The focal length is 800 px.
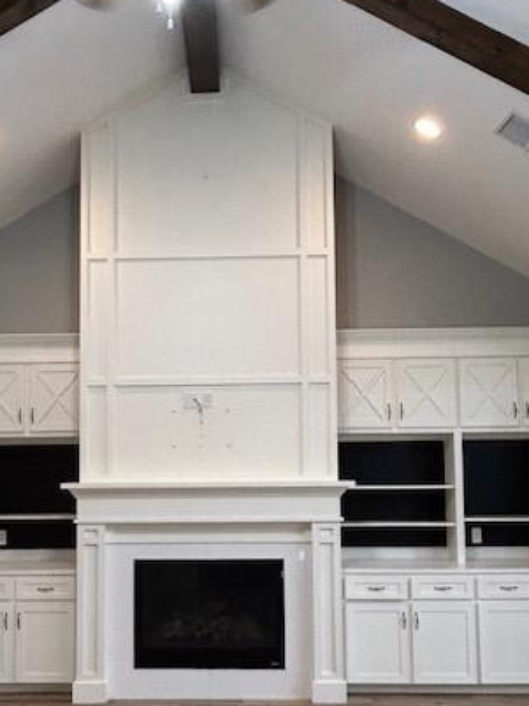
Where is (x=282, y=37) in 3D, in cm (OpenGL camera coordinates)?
(10, 193, -516)

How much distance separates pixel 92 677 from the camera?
16.8ft

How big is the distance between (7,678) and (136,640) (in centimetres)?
98

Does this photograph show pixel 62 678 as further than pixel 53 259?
No

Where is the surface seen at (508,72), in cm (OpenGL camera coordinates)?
(123, 141, -431)

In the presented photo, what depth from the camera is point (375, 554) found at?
6039 mm

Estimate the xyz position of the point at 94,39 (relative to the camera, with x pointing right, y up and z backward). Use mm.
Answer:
(-1037, 1887, -4980)

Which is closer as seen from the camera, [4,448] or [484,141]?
[484,141]

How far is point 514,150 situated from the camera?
199 inches

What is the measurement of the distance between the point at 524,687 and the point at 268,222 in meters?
3.68

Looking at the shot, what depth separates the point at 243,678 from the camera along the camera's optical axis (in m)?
5.22

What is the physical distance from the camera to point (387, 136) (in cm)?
557

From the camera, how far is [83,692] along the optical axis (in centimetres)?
507

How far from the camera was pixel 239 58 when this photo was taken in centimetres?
559

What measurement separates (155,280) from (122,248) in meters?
0.32

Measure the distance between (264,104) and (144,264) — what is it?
1.41 metres

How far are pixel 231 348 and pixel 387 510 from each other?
70.6 inches

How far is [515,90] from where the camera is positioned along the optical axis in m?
4.56

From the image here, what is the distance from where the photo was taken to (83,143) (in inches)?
226

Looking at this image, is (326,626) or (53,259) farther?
(53,259)

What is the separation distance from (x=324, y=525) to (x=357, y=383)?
115 centimetres
